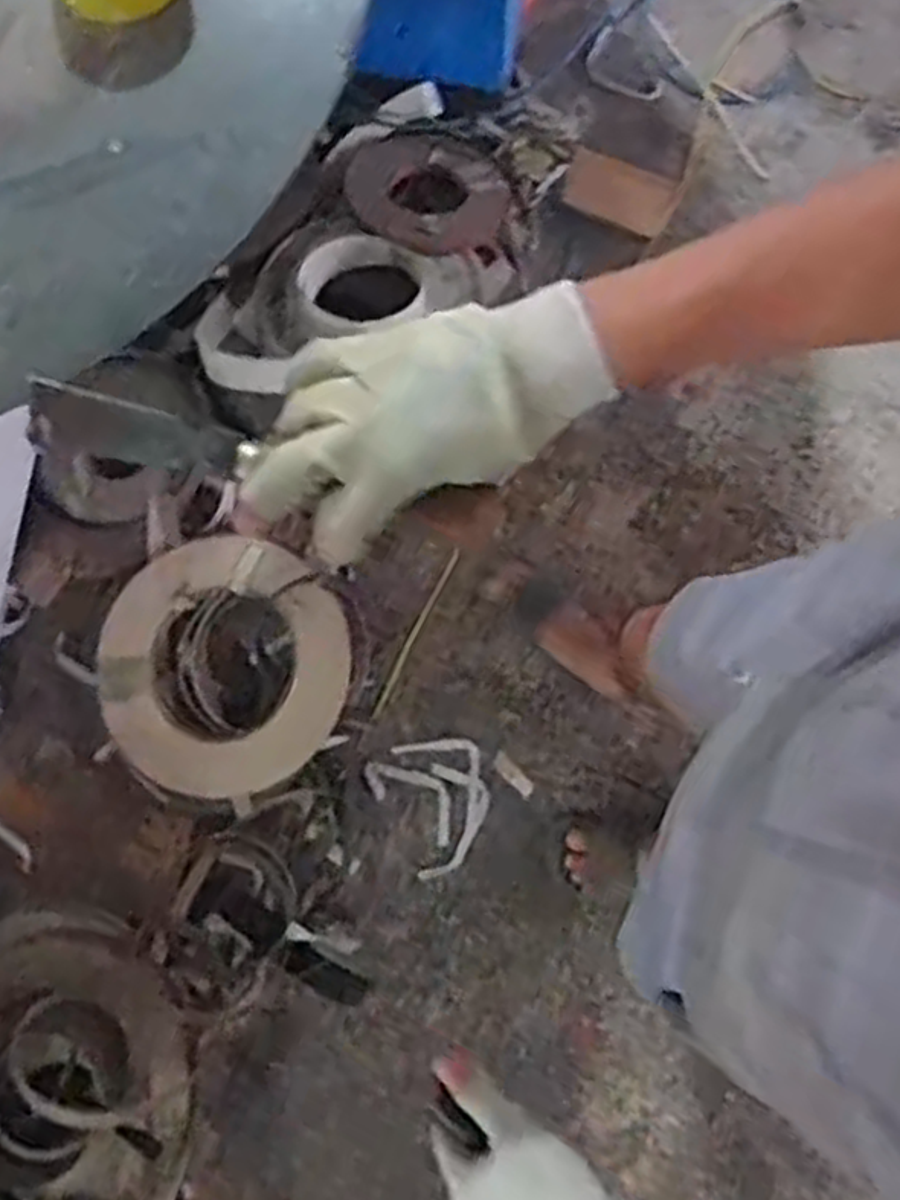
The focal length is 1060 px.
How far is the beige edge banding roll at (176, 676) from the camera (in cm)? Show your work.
Opposite edges: (224, 534), (224, 804)
Actual span ~ 38.0 cm
Apparent span = 804 - 534 = 270 px
Distance from the camera = focal length * actual span / apparent span = 1060 * 38.0 / 270 = 149.2 cm
